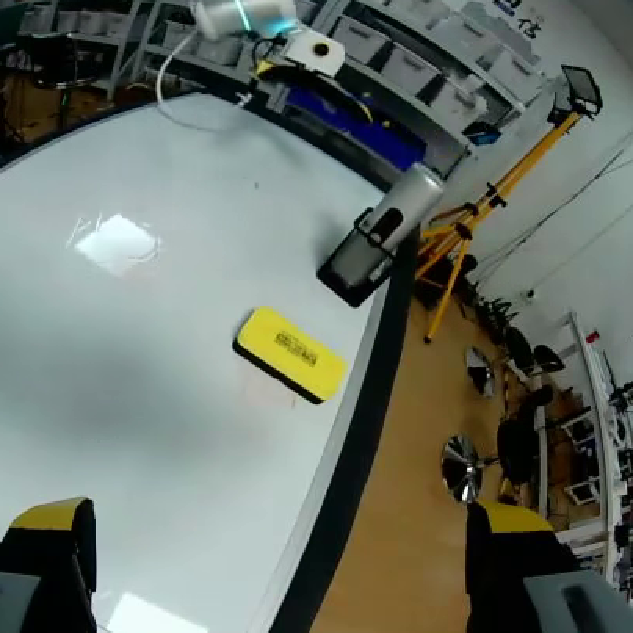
how long is the thing, the yellow eraser seen at <289, 354>
(in mm) Return JSON.
Answer: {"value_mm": 115}
The yellow eraser seen at <289, 354> is how far from the grey probe seen at <398, 207> in mm? Return JSON.
Answer: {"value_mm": 204}
I'd like the distance from the camera to the yellow eraser seen at <289, 354>. (in mm) Return JSON.
Answer: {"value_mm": 316}
